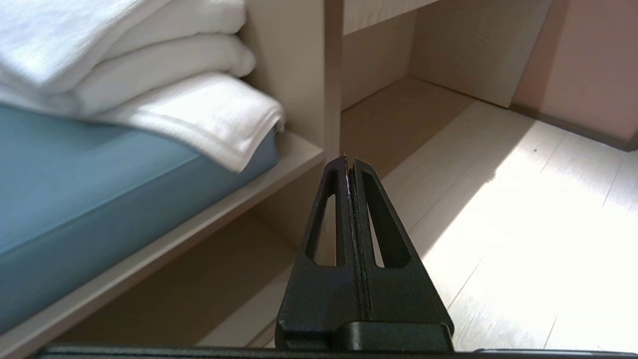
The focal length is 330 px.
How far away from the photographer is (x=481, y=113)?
141.8 cm

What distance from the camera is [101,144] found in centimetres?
38.9

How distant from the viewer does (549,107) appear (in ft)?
4.406

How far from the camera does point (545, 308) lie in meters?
0.771

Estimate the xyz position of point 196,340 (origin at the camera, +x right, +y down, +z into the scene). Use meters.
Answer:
(-0.250, 0.321, 0.647)

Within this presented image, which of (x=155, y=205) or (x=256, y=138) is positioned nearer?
(x=155, y=205)

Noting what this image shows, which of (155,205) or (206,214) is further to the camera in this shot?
(206,214)

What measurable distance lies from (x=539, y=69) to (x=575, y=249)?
77.6 cm

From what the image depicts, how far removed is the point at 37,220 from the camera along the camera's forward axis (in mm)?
310

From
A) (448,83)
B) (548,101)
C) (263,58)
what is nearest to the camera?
(263,58)

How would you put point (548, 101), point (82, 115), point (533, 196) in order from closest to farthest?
point (82, 115)
point (533, 196)
point (548, 101)

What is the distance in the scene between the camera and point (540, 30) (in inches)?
48.21

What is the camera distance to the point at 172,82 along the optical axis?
448mm

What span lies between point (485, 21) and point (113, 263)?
1531 mm

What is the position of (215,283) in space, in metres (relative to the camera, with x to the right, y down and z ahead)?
(-0.242, 0.234, 0.742)

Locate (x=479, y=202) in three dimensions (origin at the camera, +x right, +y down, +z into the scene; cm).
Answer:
(51.6, 6.5, 103.8)

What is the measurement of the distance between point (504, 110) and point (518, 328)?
1.032 m

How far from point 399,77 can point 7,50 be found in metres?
1.553

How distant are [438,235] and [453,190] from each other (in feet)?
0.692

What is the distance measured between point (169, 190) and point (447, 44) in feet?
4.842

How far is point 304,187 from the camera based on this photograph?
63.2 centimetres

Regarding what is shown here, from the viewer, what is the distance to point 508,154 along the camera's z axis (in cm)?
121.2

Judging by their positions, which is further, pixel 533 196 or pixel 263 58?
pixel 533 196
